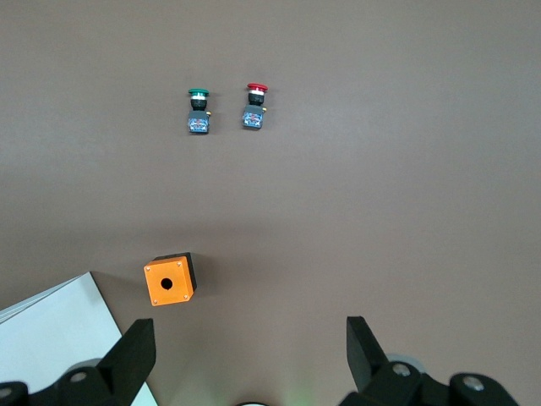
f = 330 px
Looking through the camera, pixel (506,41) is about 60.3 centimeters away.
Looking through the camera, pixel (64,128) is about 63.0 centimeters away.
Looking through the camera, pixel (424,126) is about 62.4 centimeters away.
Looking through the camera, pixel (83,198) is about 64.7 centimeters away.
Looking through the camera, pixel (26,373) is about 43.9 centimeters away.
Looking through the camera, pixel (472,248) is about 65.3 centimeters away.
